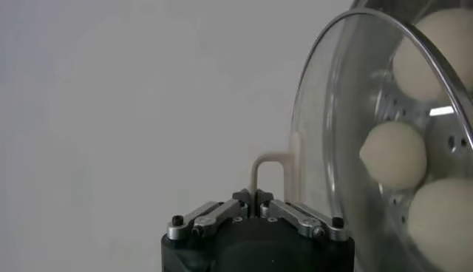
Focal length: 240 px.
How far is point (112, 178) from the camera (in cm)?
49.0
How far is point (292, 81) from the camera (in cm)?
50.8
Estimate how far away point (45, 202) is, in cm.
48.7
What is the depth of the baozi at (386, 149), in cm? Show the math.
True size ~ 6.6 cm
Endpoints: (366, 138), (425, 171)
Size in the image = sqrt((425 - 366)**2 + (171 - 138)**2) = 68 px
Depth = focal length * true size / size in the image = 240 * 6.6 / 68 = 23.3 cm
